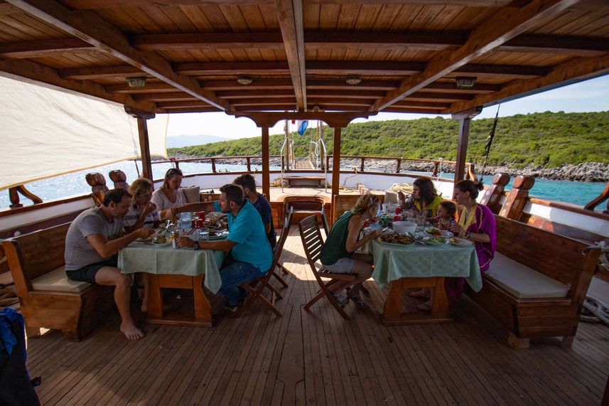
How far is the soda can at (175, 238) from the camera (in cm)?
234.6
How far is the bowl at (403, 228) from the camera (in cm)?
271.5
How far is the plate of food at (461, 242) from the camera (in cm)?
245.1
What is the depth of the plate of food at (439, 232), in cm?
264.5
